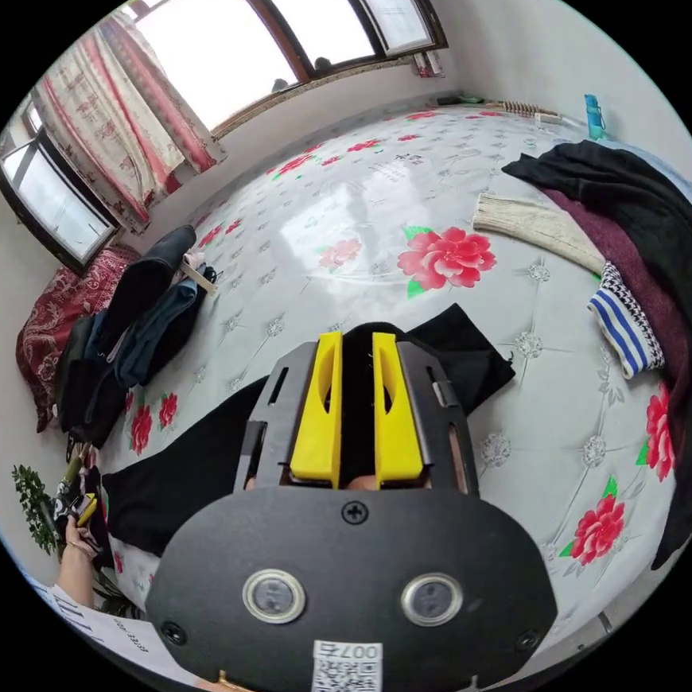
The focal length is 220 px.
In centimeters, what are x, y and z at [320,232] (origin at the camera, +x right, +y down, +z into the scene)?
(-5.7, -24.9, 45.2)

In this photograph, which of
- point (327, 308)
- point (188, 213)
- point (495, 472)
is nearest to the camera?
point (495, 472)

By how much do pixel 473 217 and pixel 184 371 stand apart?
25.56 inches

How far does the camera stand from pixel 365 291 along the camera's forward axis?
32.7 centimetres

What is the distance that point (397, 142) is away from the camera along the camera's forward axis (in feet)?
2.045

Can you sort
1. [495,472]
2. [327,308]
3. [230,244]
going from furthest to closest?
[230,244], [327,308], [495,472]

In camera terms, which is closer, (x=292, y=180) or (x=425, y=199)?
(x=425, y=199)

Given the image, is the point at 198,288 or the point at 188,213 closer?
the point at 198,288

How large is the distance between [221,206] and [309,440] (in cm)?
144.1

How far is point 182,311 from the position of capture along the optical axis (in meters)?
0.417

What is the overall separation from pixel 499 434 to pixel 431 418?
176mm

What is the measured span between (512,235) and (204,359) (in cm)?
61.1

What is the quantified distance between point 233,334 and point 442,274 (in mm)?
381

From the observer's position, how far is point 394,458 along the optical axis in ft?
0.206

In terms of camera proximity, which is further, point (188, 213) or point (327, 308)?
point (188, 213)

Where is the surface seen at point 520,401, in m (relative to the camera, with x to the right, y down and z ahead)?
(0.181, 0.058, 0.186)

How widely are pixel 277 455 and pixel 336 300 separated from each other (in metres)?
0.295

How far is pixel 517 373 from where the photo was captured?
198 millimetres

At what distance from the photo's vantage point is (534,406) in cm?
17.7

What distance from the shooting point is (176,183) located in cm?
94.2

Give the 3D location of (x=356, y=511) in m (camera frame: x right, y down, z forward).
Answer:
(0.003, 0.042, 0.048)

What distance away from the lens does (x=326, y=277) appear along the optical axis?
14.70 inches

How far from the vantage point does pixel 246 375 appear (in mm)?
340
